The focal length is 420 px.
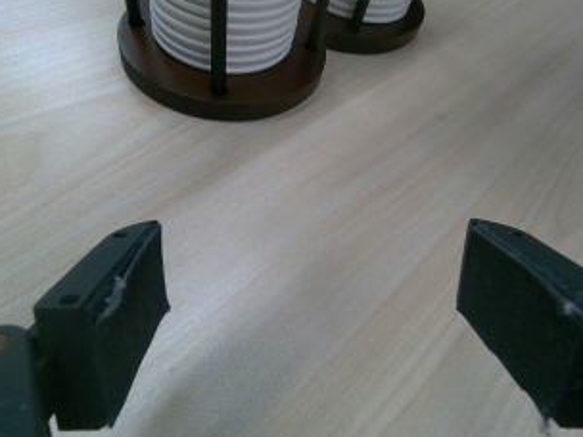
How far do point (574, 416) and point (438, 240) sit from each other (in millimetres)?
118

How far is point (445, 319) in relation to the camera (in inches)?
6.22

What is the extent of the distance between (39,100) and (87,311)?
0.517ft

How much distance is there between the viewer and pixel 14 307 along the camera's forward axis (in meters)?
0.128

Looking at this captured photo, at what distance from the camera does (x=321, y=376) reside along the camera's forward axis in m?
0.136

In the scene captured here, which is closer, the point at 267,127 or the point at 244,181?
the point at 244,181

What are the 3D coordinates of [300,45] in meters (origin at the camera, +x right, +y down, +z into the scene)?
(0.004, -0.093, 0.223)

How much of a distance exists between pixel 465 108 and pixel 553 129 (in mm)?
53

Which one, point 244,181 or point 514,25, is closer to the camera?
point 244,181

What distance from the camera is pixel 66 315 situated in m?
0.062

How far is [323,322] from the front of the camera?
147 mm

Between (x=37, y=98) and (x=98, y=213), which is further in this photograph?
(x=37, y=98)

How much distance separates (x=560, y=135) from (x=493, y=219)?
0.305ft

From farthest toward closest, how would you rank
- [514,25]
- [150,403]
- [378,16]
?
[514,25]
[378,16]
[150,403]

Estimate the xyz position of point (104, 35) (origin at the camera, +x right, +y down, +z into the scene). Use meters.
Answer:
(-0.099, -0.097, 0.215)

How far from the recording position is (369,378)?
0.139 metres

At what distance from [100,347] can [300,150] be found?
142 mm

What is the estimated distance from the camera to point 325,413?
130 millimetres

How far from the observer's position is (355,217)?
0.581ft

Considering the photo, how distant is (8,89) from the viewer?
0.181 meters

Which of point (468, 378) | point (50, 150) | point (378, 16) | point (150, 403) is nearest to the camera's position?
point (150, 403)

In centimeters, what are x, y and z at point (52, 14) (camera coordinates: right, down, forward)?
(-12.9, -11.0, 21.7)

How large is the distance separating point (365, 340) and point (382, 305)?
0.016 m
